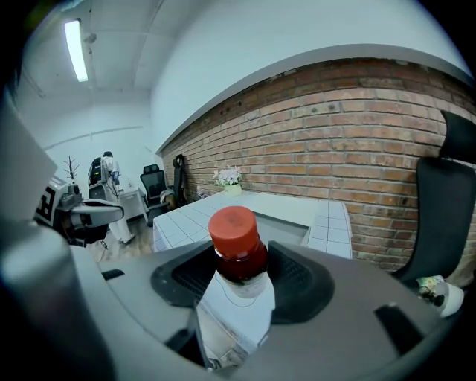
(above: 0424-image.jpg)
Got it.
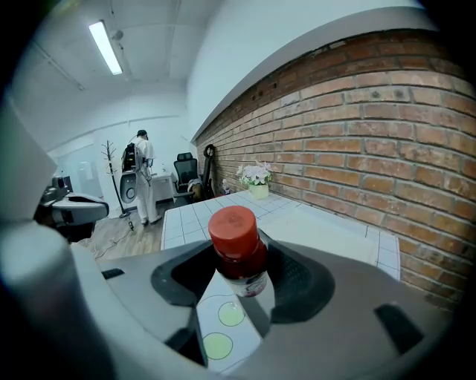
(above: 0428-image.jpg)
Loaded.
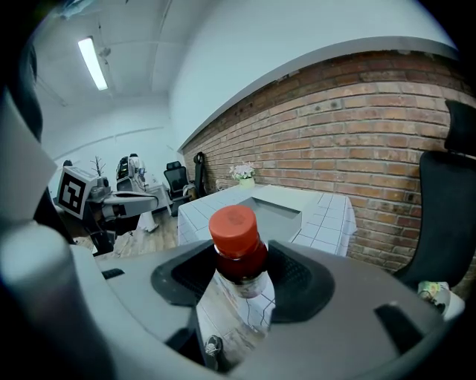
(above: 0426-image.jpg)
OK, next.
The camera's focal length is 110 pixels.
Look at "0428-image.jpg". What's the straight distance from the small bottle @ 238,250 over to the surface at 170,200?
about 321.8 cm
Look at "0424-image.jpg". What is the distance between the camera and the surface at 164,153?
about 212.9 cm
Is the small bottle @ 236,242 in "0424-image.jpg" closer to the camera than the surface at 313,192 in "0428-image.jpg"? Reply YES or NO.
YES
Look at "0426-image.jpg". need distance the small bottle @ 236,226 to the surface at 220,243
about 1.7 cm
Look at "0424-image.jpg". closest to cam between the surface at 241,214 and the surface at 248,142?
the surface at 241,214
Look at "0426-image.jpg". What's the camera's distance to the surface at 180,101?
about 158.6 cm
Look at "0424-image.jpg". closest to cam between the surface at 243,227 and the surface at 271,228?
the surface at 243,227
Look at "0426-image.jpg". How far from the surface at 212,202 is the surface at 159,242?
about 160.5 cm
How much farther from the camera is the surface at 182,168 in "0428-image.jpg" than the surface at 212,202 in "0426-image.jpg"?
168.3 cm
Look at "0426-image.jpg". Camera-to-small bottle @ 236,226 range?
about 7.5 cm
